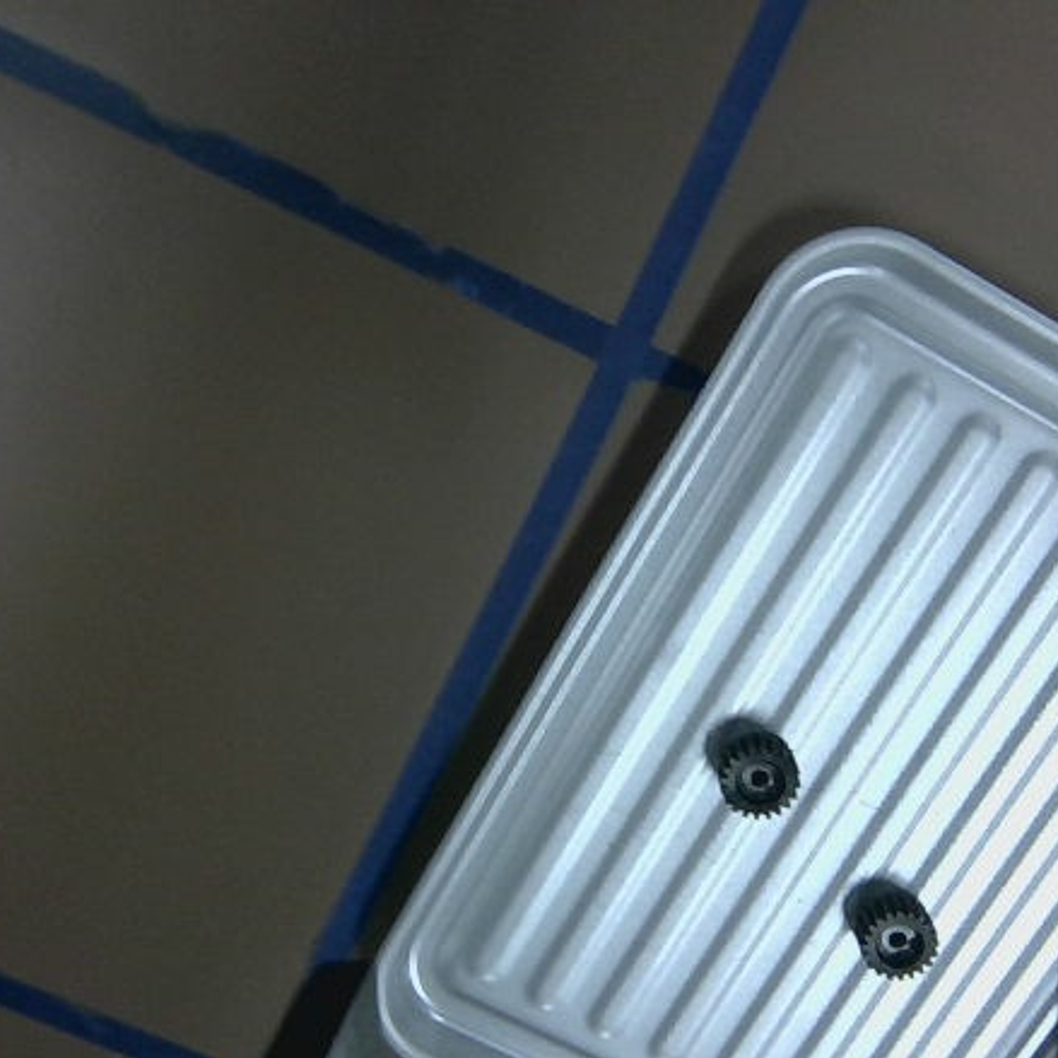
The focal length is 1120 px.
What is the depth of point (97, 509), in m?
0.293
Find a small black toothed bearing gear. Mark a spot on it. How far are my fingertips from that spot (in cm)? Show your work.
Where the fingertips would meet: at (711, 982), depth ≈ 16.0 cm
Small black toothed bearing gear: at (755, 765), depth ≈ 30.0 cm
Ahead = object depth − fingertip depth = 30.0 − 16.0 = 14.0 cm
Right of the fingertips ≈ 2.2 cm
Down from the fingertips ≈ -0.8 cm
Distance = √(ahead² + right² + down²) = √(14.0² + 2.2² + (-0.8)²) = 14.2 cm
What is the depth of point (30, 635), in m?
0.300
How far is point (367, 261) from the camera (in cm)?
28.0
